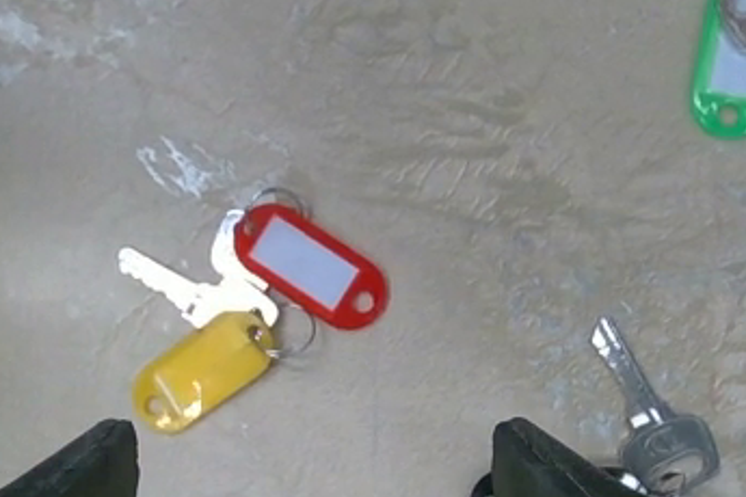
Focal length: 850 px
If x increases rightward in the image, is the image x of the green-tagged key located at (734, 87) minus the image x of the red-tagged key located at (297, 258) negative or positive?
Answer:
Positive
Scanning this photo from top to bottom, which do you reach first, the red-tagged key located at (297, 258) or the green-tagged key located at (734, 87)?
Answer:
The green-tagged key
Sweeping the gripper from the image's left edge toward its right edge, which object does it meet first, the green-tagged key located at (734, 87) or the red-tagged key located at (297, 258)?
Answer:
The red-tagged key
